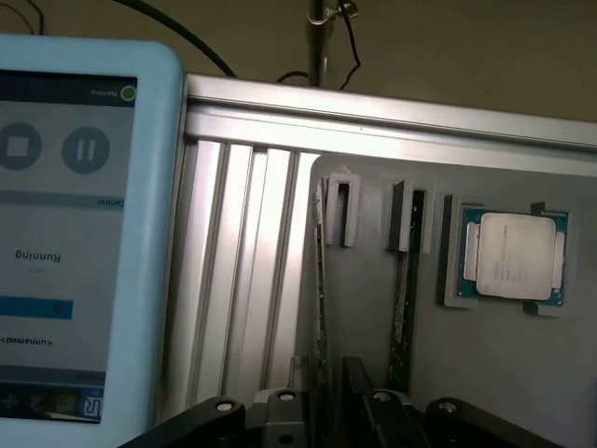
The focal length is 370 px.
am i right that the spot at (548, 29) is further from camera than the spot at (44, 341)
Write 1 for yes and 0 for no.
1
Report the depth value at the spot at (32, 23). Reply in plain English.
Its depth is about 1082mm.
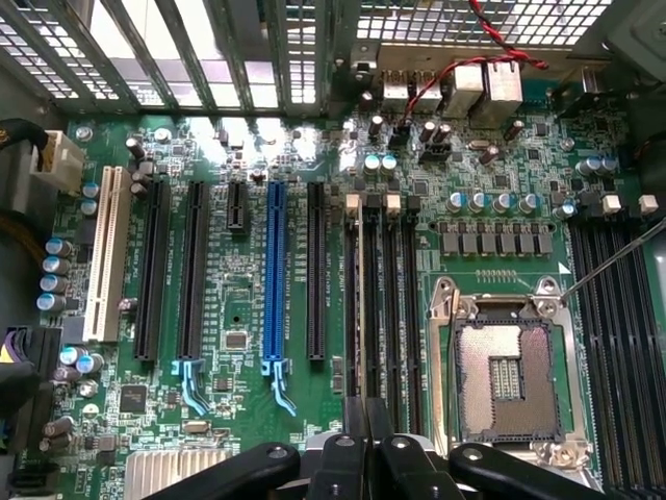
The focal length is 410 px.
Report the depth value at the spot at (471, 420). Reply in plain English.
Its depth is about 198mm.
